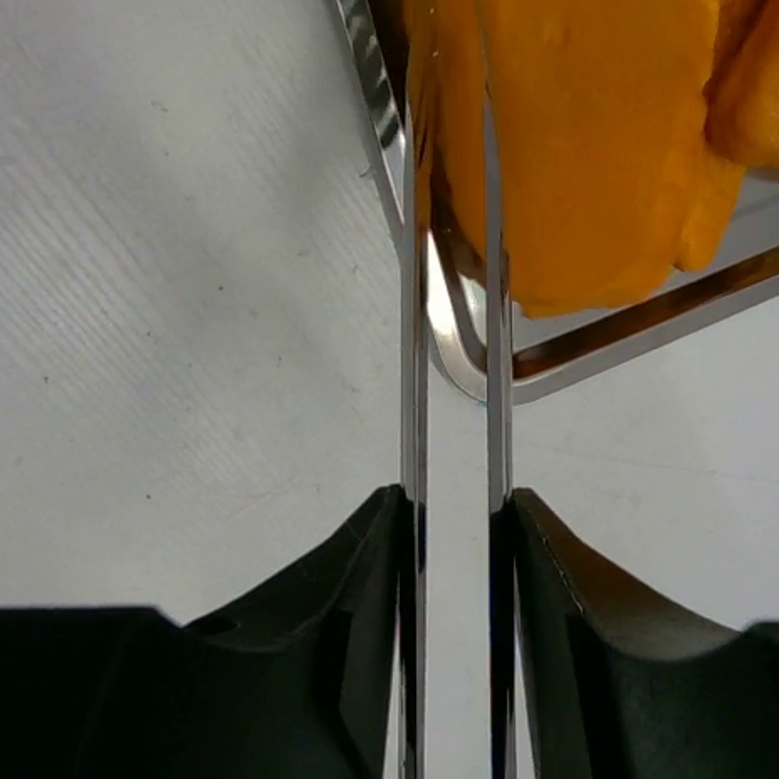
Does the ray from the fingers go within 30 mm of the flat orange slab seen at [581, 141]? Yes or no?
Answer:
no
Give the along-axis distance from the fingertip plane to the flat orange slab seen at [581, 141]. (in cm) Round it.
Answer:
11
